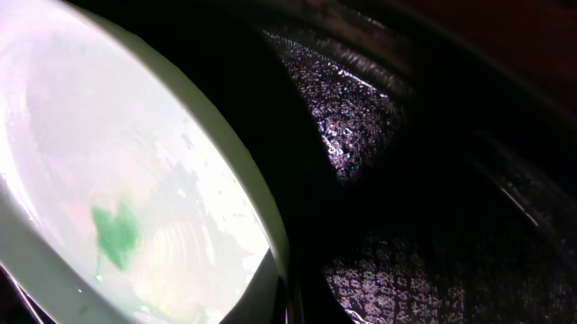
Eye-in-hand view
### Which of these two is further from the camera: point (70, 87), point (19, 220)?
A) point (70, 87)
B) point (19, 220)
B

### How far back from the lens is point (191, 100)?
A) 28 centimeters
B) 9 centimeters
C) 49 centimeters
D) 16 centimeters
B

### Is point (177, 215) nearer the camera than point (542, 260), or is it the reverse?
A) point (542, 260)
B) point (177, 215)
A

